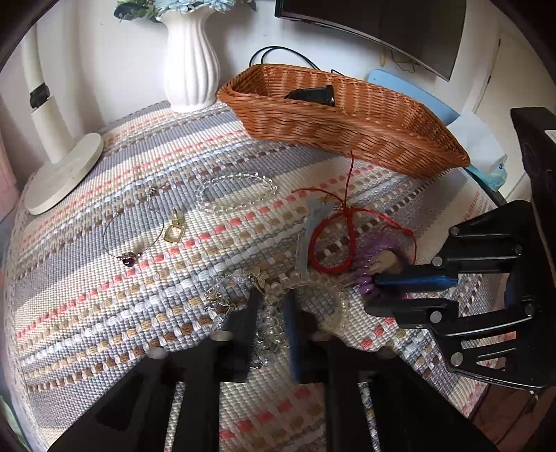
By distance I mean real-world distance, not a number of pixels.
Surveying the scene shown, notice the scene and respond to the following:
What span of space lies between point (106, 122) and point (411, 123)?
0.533m

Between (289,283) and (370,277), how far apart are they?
2.19 inches

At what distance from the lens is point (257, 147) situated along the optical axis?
22.1cm

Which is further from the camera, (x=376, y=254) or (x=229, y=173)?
(x=229, y=173)

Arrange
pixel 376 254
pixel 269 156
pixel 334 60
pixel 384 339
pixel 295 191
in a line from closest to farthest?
1. pixel 384 339
2. pixel 376 254
3. pixel 295 191
4. pixel 269 156
5. pixel 334 60

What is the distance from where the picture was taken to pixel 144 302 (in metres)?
0.120

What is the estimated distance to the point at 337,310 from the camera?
130 millimetres

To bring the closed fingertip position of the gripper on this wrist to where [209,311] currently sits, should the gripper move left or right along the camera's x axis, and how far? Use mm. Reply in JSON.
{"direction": "left", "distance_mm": 39}

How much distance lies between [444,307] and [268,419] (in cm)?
11.7

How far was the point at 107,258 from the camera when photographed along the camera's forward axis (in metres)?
0.133

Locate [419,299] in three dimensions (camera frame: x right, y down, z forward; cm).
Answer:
(8.5, 3.6, 10.0)

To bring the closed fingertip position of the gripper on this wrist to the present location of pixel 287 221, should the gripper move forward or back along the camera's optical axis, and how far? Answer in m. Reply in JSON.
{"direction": "forward", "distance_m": 0.036}

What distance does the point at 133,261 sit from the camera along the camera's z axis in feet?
0.426

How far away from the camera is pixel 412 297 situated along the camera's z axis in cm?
13.6

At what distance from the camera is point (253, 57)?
0.318m

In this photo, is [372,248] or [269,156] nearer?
[372,248]

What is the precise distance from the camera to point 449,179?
0.237m

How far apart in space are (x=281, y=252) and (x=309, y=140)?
0.136m

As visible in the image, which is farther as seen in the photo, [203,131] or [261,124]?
[203,131]

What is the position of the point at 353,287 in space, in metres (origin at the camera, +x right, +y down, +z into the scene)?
(0.055, 0.035, 0.139)

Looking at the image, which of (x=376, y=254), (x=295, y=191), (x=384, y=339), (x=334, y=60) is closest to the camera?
(x=384, y=339)

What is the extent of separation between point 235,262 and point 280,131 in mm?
145

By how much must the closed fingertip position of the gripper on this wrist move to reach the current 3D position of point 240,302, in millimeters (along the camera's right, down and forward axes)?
(-20, 6, -2)

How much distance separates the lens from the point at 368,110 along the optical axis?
27.8 cm

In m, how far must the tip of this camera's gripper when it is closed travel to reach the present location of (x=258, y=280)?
0.013

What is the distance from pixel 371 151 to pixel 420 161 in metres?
0.059

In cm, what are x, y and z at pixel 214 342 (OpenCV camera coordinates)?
(-2.3, 4.1, 7.4)
